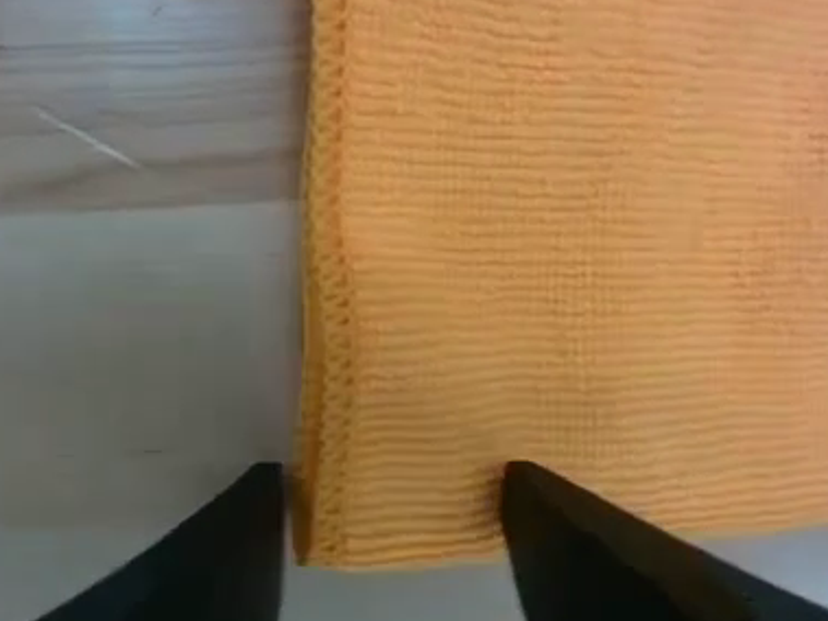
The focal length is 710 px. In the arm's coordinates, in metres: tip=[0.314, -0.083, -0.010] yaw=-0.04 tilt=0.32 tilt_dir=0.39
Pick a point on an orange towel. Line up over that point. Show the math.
Orange towel: at (660, 171)
Where the gripper would land: (390, 496)
Error right in the image ≈ 0.042 m
Error up in the image ≈ 0.049 m
Image right, in the arm's axes = (cos(yaw), sin(yaw)) = (cos(-0.04), sin(-0.04)) = (0.999, -0.040)
Image up, in the arm's axes = (-sin(yaw), cos(yaw)) = (0.040, 0.999)
Move = error right · image right + error up · image up = 0.042 · (0.999, -0.040) + 0.049 · (0.040, 0.999) = (0.044, 0.047) m
New position = tip + move = (0.314, -0.083) + (0.044, 0.047) = (0.358, -0.036) m
Length of the move = √(0.044² + 0.047²) = 0.064 m
Lined up before the move (within 0.02 m)? 0.064 ≥ 0.02, so no
